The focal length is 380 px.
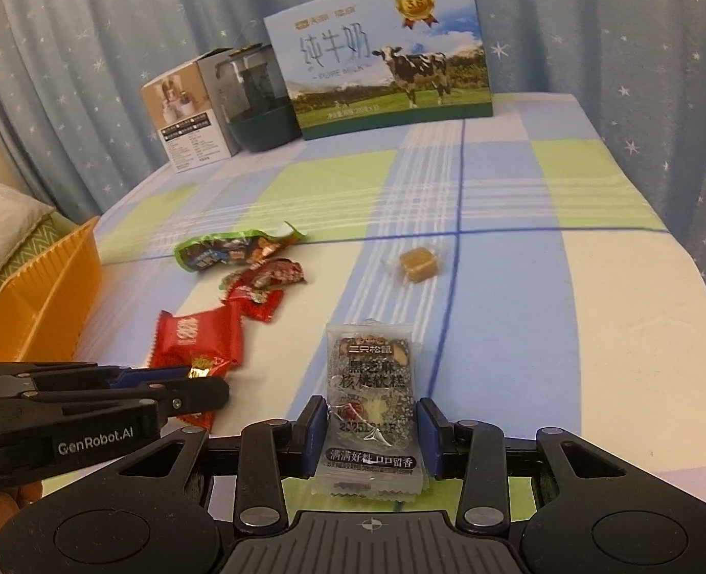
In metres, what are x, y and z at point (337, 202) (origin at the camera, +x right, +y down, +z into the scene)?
(-0.015, -0.079, 0.356)

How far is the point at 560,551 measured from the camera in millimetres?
41

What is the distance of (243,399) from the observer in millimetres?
214

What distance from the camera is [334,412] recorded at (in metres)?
0.137

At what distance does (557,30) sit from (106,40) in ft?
3.359

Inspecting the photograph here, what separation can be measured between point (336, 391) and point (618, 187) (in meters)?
0.290

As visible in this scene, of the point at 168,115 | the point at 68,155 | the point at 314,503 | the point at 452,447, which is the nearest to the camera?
the point at 452,447

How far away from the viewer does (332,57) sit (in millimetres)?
447

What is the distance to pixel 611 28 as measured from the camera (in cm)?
42.3

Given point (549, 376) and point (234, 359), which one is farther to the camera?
point (234, 359)

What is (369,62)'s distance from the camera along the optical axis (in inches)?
17.32

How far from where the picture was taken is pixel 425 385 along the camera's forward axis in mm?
188

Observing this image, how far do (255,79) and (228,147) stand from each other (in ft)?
0.449

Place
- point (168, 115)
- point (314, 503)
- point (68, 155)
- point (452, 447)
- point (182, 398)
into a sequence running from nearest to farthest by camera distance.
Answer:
1. point (452, 447)
2. point (314, 503)
3. point (182, 398)
4. point (168, 115)
5. point (68, 155)

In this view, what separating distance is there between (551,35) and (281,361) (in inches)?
25.23

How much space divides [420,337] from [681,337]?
0.513 ft

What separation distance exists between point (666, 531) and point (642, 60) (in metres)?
0.734

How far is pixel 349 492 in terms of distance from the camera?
12.3 cm

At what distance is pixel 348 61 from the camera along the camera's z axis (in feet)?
1.463

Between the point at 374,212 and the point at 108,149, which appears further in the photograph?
the point at 108,149

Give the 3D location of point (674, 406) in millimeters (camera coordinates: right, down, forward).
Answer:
(155, 55, 130)

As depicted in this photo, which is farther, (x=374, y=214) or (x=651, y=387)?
(x=374, y=214)

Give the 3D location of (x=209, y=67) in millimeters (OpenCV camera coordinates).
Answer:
(-236, -361, 521)
